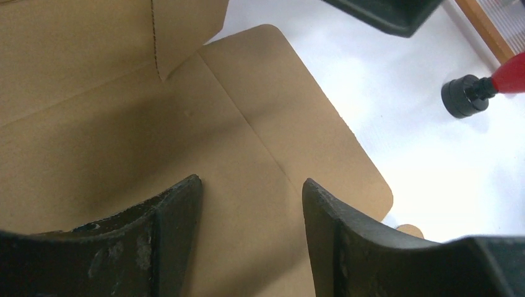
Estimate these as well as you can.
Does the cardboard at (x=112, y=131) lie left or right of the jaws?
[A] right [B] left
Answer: [B]
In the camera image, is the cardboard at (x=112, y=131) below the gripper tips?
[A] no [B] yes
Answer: [A]
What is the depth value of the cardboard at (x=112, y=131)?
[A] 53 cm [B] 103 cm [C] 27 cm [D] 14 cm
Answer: [D]
